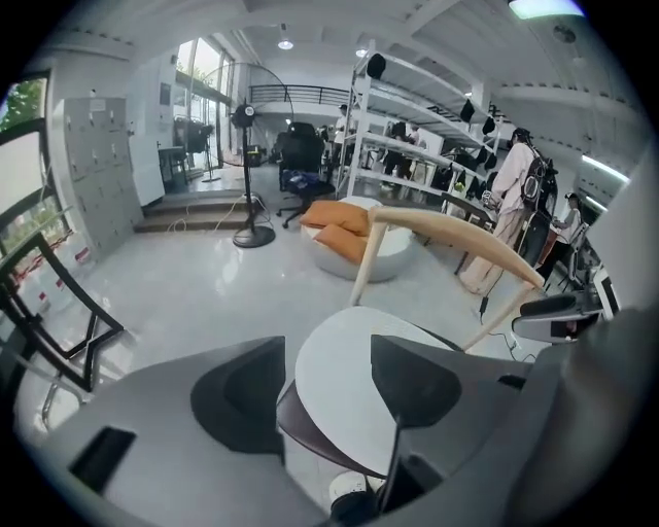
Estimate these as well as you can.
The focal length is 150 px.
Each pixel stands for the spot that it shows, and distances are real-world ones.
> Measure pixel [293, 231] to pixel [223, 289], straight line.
0.97 meters
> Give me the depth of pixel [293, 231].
1.69 meters
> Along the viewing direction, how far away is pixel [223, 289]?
0.94 meters
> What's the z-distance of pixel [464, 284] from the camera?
1.23 meters
